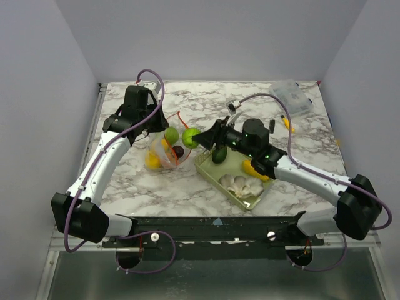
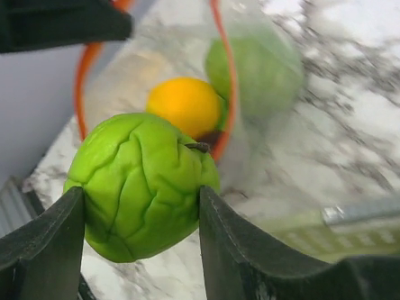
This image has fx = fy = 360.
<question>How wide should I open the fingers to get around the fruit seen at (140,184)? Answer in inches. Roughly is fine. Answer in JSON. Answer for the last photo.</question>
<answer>{"estimate_in": 2}</answer>
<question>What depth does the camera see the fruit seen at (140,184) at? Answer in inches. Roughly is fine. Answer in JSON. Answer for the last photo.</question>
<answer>{"estimate_in": 5}</answer>
